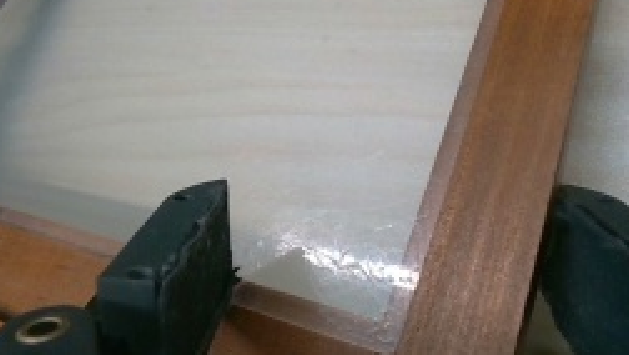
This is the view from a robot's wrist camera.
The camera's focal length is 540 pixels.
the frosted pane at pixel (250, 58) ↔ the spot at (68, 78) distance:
0.10 m
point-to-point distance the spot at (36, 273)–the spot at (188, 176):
0.07 m
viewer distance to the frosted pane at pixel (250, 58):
0.19 m
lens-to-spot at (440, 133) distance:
0.15 m
